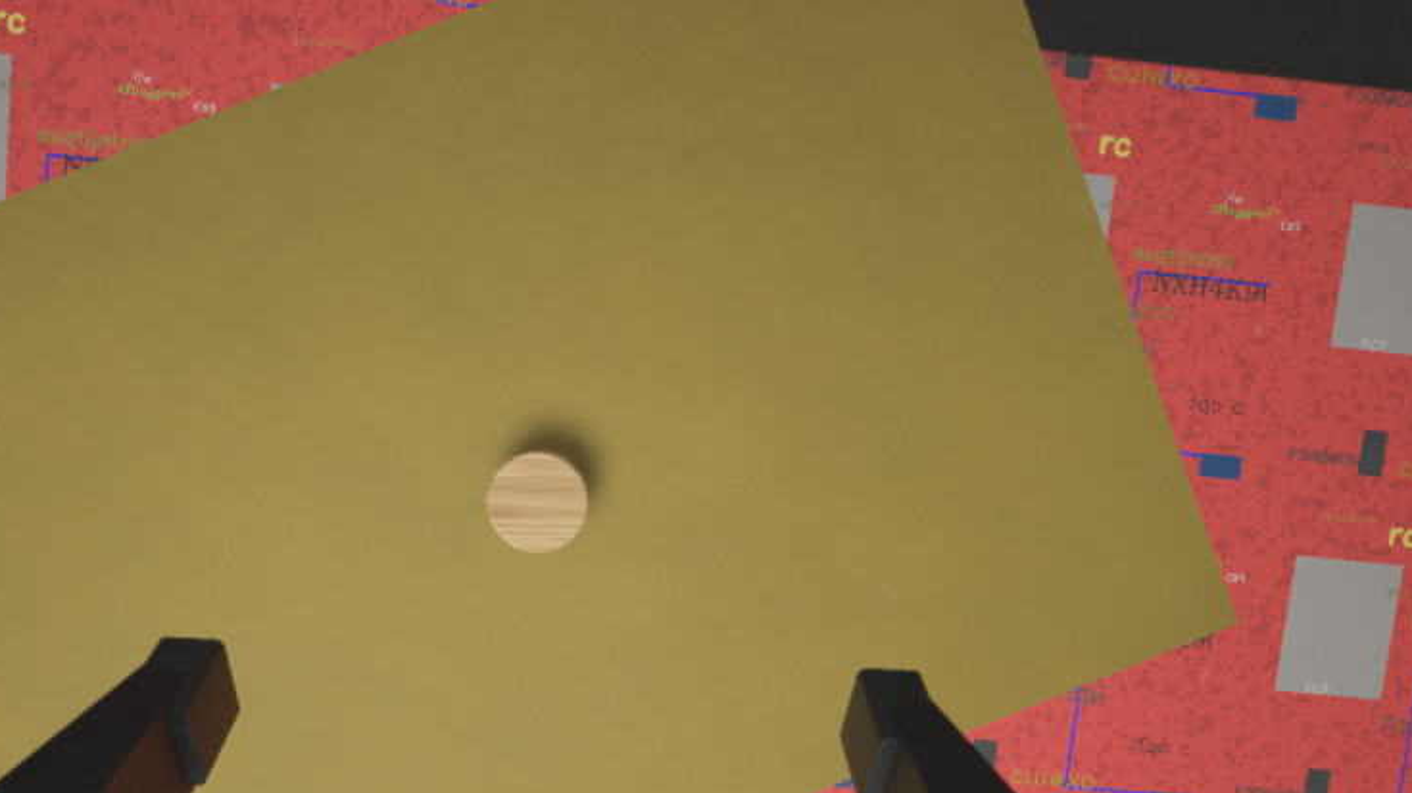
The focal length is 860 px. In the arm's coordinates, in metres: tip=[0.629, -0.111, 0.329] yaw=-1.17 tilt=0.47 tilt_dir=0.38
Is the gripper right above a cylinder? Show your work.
Cylinder: pixel (538, 500)
Going straight down, the gripper lands at: (568, 496)
Error right in the picture ≈ -0.015 m
Error up in the picture ≈ -0.002 m
Picture right, in the arm's axes = (cos(yaw), sin(yaw)) = (cos(-1.17), sin(-1.17)) = (0.390, -0.921)
Picture up, in the arm's axes = (-sin(yaw), cos(yaw)) = (0.921, 0.390)
Move = error right · picture right + error up · picture up = -0.015 · (0.390, -0.921) + (-0.002) · (0.921, 0.390) = (-0.008, 0.013) m
Target = tip + move = (0.629, -0.111) + (-0.008, 0.013) = (0.621, -0.098) m
Length of the move = √((-0.008)² + 0.013²) = 0.015 m
Lined up (within 0.02 m)? 0.015 < 0.02, so yes
